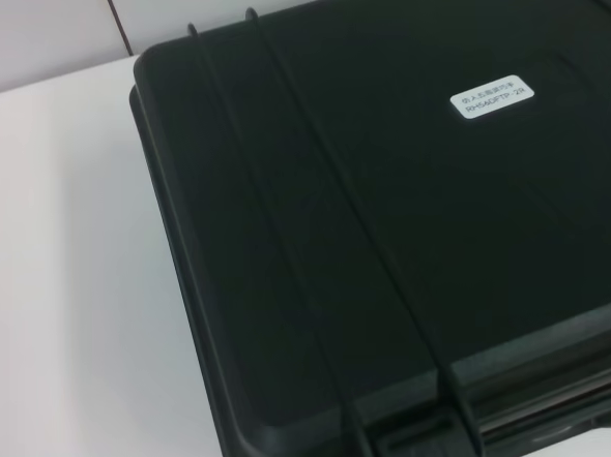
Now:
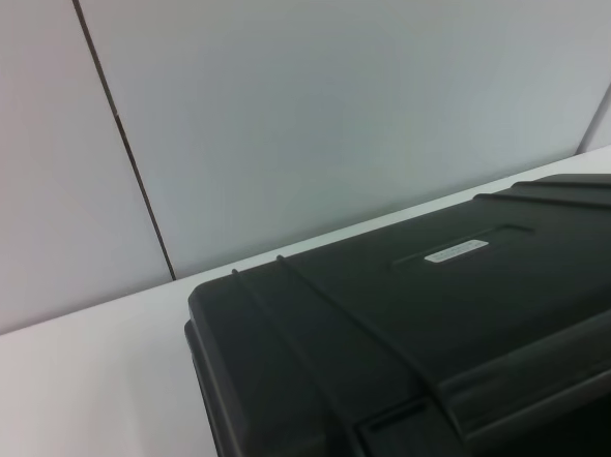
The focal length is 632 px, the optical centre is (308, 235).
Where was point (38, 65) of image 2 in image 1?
out of view
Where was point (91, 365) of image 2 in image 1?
[31, 142]
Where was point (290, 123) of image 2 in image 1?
out of view
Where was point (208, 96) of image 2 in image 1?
out of view
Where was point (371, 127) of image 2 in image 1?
out of view
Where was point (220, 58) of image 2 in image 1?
out of view
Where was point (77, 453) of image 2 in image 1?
[16, 236]
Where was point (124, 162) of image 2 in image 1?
out of view
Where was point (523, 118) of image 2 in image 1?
out of view
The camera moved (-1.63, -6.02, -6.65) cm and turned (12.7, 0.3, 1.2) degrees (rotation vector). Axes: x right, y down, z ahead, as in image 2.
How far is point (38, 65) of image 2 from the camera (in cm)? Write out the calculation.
Same point in image 1: out of view, so can't triangulate
Estimated depth ≈ 35.5 cm
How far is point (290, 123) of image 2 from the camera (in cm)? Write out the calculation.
Same point in image 1: out of view, so can't triangulate
Estimated depth ≈ 45.7 cm
